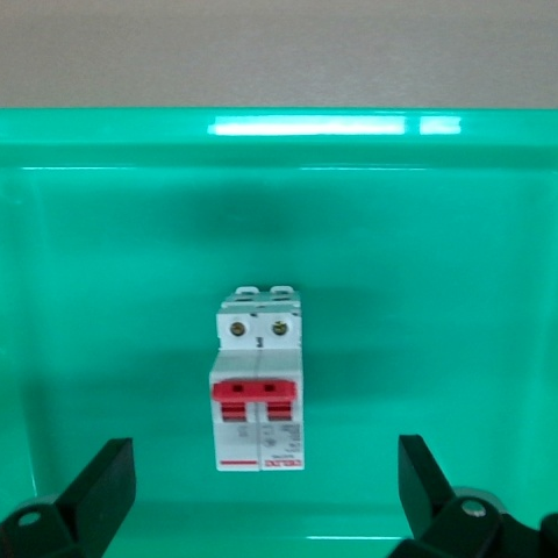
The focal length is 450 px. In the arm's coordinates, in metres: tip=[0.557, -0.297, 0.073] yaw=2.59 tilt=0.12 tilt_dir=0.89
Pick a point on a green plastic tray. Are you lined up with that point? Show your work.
Green plastic tray: at (462, 250)
Spot straight below the gripper: (268, 426)
Gap right in the picture: about 0.094 m
Gap up in the picture: about 0.058 m
Picture right, in the arm's axes = (cos(yaw), sin(yaw)) = (cos(2.59), sin(2.59)) = (-0.852, 0.524)
Picture up, in the arm's axes = (-sin(yaw), cos(yaw)) = (-0.524, -0.852)
Move = gap right * picture right + gap up * picture up = 0.094 * (-0.852, 0.524) + 0.058 * (-0.524, -0.852) = (-0.110, 0.000) m
Goal = tip + move = (0.557, -0.297) + (-0.110, 0.000) = (0.447, -0.297) m
Distance to move = sqrt((-0.110)^2 + 0.000^2) = 0.110 m
Lined up (within 0.02 m)? 0.110 >= 0.02, so no
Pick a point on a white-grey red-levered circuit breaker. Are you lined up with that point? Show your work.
White-grey red-levered circuit breaker: at (258, 372)
Spot straight below the gripper: (268, 426)
Gap right in the picture: about -0.004 m
Gap up in the picture: about 0.021 m
Picture right, in the arm's axes = (cos(yaw), sin(yaw)) = (cos(2.59), sin(2.59)) = (-0.852, 0.524)
Picture up, in the arm's axes = (-sin(yaw), cos(yaw)) = (-0.524, -0.852)
Move = gap right * picture right + gap up * picture up = -0.004 * (-0.852, 0.524) + 0.021 * (-0.524, -0.852) = (-0.008, -0.020) m
Goal = tip + move = (0.557, -0.297) + (-0.008, -0.020) = (0.549, -0.317) m
Distance to move = sqrt((-0.008)^2 + (-0.020)^2) = 0.022 m
Lined up (within 0.02 m)? 0.022 >= 0.02, so no
